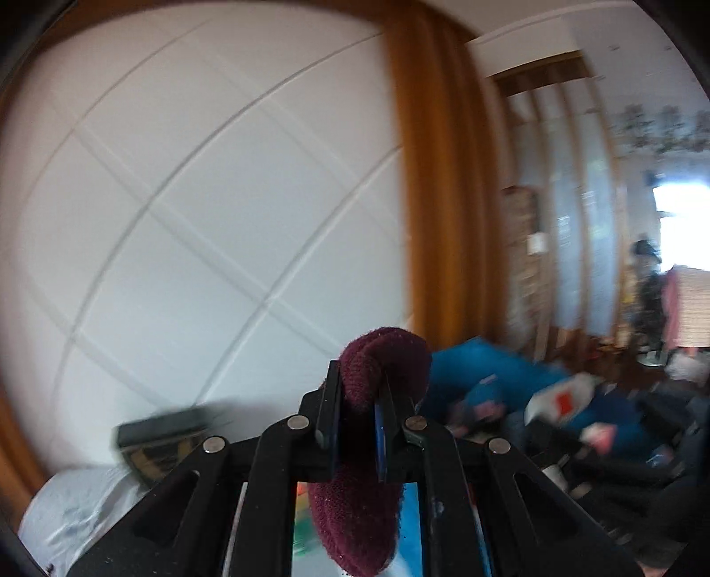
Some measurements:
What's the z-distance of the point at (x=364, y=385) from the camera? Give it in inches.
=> The range from the camera to the point at (x=364, y=385) is 3.8 in.
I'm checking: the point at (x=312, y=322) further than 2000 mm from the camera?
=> No
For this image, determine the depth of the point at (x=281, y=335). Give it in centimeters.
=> The point at (x=281, y=335) lies at roughly 74.2 cm from the camera.
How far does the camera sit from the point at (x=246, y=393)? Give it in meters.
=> Relative to the camera, the point at (x=246, y=393) sits at a depth of 0.704 m.
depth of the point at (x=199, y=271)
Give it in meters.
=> The point at (x=199, y=271) is at a depth of 0.610 m.
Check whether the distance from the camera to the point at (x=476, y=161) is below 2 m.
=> Yes
